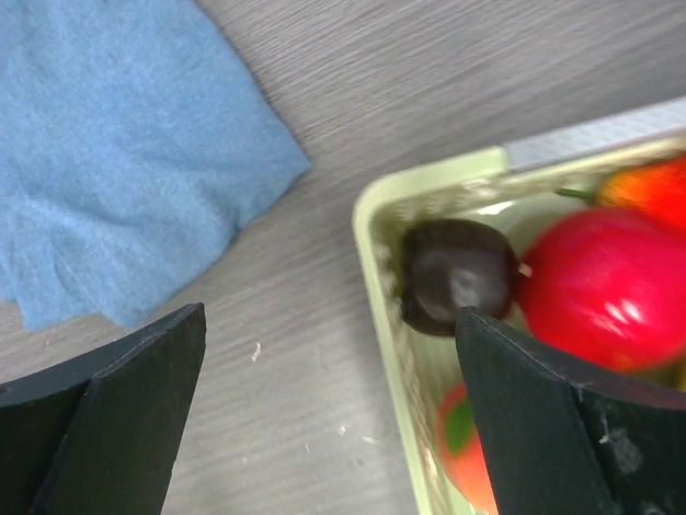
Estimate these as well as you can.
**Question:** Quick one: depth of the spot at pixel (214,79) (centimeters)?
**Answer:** 25.4

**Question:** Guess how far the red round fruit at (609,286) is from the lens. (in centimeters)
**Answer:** 17.8

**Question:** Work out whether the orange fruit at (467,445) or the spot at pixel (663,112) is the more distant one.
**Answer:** orange fruit at (467,445)

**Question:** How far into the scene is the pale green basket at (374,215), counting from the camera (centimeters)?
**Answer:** 18.2

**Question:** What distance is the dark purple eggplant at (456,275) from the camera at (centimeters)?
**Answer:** 19.8

